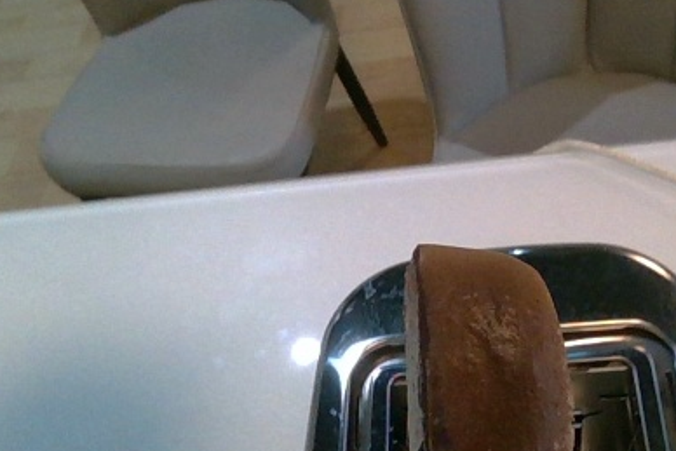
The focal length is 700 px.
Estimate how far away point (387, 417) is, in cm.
25.4
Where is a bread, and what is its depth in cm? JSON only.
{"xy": [495, 403], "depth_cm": 8.2}
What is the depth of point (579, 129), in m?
0.941
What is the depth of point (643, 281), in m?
0.262
